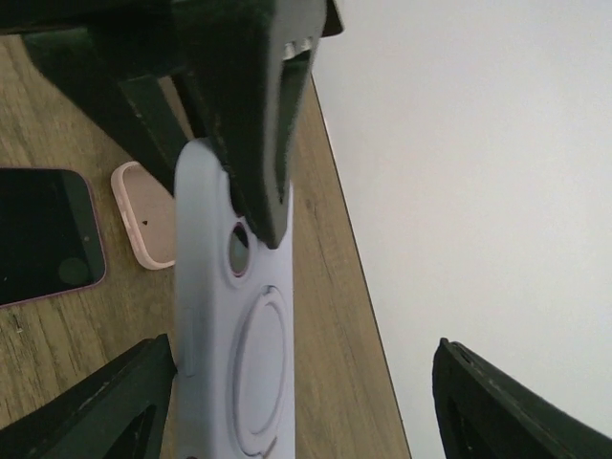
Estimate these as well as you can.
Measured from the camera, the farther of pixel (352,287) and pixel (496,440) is pixel (352,287).
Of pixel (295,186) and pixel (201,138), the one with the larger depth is pixel (295,186).
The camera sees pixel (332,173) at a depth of 52 centimeters.
